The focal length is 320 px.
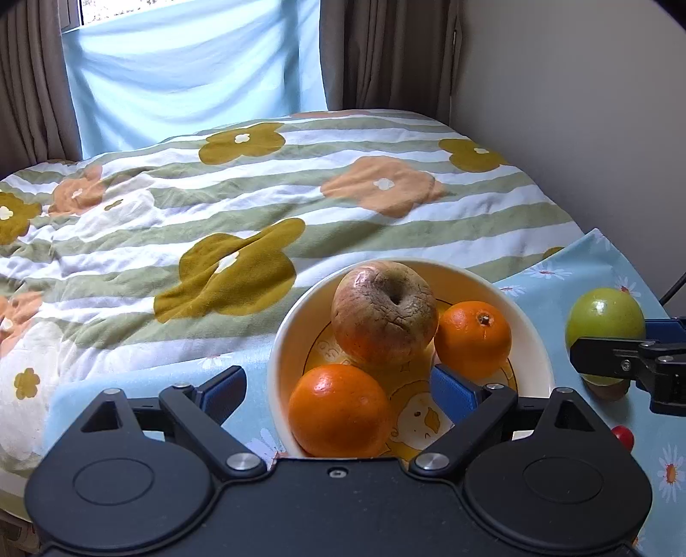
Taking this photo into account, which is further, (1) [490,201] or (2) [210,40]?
(2) [210,40]

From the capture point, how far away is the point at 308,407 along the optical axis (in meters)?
0.158

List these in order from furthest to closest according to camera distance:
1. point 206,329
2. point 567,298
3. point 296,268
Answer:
point 296,268
point 206,329
point 567,298

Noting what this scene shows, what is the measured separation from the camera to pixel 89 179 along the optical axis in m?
0.757

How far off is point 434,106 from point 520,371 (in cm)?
135.1

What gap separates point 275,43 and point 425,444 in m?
1.436

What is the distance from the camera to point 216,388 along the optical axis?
0.385 ft

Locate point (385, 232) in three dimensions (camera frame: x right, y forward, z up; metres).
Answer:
(0.091, 0.604, 0.125)

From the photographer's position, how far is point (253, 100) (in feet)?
3.776

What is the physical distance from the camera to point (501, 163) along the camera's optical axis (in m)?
0.789

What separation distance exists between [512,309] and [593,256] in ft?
0.794

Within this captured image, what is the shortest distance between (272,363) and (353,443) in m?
0.071

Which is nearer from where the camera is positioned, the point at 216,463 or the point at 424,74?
the point at 216,463

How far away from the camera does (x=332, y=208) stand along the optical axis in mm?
631

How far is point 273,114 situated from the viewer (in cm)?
122.6

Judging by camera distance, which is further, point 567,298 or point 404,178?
point 404,178

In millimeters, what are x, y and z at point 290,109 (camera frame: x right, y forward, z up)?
(-210, 1245, 839)

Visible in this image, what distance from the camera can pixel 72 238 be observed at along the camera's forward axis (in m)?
0.606

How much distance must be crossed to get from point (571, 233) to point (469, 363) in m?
0.623

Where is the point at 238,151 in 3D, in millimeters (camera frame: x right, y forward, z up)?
(-282, 808, 412)

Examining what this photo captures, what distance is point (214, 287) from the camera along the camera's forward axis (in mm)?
491

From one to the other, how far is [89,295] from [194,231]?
0.270 metres

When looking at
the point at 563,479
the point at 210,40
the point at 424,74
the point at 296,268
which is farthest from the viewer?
the point at 424,74
